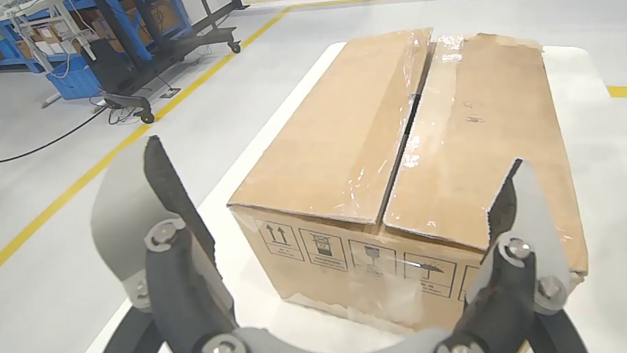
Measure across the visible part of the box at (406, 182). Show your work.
True size ~ 25.8 cm
Endpoints: (237, 219), (564, 149)
Size in pixels = sqrt((564 - 237)**2 + (219 - 149)**2) = 334 px
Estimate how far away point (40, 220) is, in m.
1.442
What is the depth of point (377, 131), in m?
0.289
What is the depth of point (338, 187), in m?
0.242
